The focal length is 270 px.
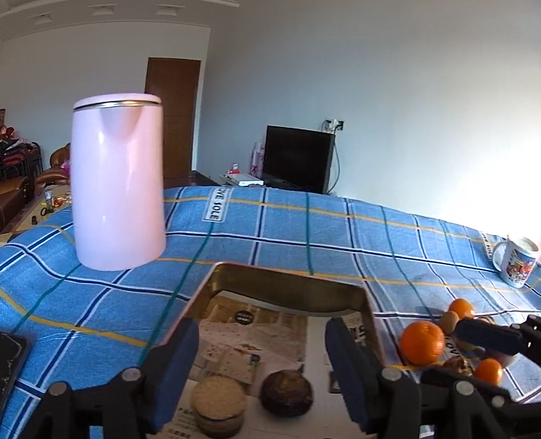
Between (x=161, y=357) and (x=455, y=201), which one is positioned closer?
(x=161, y=357)

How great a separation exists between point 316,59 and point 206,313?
7.187 ft

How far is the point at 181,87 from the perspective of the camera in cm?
382.3

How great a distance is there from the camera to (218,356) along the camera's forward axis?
0.19m

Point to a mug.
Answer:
(517, 258)

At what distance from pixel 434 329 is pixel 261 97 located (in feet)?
9.03

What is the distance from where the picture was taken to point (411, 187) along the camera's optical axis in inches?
53.84

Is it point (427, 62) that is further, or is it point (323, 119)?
point (323, 119)

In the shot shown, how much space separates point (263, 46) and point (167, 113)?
2145 millimetres

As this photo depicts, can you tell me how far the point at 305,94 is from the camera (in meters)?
2.03

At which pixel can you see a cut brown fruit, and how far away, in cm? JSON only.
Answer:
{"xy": [220, 405], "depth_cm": 12.3}

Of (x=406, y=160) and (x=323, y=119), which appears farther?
(x=323, y=119)

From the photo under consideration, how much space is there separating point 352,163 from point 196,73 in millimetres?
3482

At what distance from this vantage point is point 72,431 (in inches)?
1.54

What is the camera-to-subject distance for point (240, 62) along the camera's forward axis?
286.7 centimetres

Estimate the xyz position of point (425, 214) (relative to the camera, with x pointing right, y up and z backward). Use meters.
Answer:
(0.867, 0.056, -1.308)

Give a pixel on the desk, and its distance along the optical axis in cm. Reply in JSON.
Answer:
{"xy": [312, 228], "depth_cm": 44.1}

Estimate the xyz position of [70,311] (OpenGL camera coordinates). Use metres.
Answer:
(-0.203, -0.086, -0.200)

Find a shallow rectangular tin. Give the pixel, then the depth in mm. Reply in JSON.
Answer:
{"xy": [290, 282], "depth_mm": 250}

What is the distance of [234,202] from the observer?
0.46m

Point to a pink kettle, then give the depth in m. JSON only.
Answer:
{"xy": [117, 182], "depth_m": 0.268}

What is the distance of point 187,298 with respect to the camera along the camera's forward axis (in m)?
0.26
